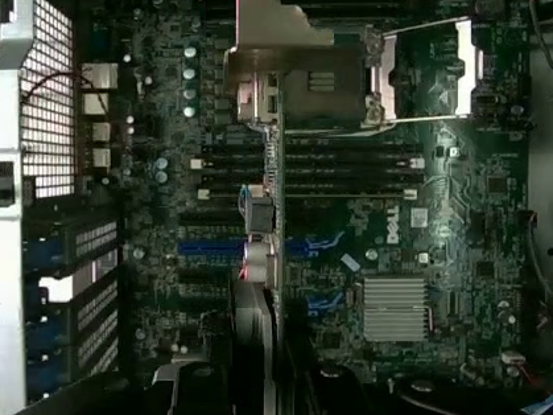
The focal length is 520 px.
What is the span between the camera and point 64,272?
0.258 metres

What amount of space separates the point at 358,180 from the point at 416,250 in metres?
0.064

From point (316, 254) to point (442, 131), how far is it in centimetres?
12.2

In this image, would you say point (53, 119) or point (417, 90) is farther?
point (417, 90)

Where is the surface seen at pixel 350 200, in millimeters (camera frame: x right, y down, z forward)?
(51, -6, 369)

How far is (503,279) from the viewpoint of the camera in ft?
1.239

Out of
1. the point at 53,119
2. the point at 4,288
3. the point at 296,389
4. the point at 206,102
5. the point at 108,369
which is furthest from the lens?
the point at 206,102

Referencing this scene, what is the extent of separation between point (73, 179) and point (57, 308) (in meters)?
0.095

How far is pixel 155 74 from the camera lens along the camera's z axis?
0.357m

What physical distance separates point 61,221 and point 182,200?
112mm

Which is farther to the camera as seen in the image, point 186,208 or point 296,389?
point 186,208

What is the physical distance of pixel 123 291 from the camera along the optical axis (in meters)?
0.369

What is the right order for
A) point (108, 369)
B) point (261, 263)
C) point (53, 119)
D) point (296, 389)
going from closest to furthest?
point (296, 389) < point (261, 263) < point (53, 119) < point (108, 369)

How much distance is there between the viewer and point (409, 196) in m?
0.352

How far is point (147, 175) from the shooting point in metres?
0.363

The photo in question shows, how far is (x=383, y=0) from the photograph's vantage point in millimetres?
357

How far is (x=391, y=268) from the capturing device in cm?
37.4

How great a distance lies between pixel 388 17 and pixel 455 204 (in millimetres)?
137

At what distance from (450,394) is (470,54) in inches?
10.23

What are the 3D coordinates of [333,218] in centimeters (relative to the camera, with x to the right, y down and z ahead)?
(3.9, 0.7, 37.0)

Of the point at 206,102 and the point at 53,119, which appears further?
the point at 206,102

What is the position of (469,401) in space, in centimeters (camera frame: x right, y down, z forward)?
(3.6, 3.6, 10.2)

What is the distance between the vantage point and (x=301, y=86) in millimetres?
360
